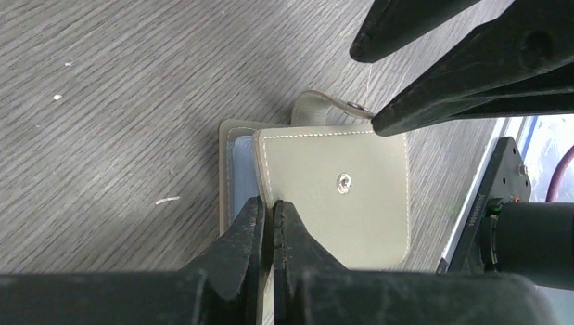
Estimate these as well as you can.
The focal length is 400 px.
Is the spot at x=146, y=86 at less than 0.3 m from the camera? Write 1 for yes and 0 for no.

1

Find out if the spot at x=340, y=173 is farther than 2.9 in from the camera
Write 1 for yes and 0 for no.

1

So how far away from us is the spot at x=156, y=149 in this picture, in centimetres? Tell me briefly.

In camera coordinates, the spot at x=156, y=149 has a depth of 14.5 cm.

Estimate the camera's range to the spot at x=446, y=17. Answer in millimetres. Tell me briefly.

Relative to the camera, the spot at x=446, y=17 sits at a depth of 149 mm.

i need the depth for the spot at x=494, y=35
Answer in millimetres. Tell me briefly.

From the viewpoint of this photo, the spot at x=494, y=35 is 99 mm away.

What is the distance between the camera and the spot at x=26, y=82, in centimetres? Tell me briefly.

The distance between the lens and the spot at x=26, y=82 is 11.8 cm.

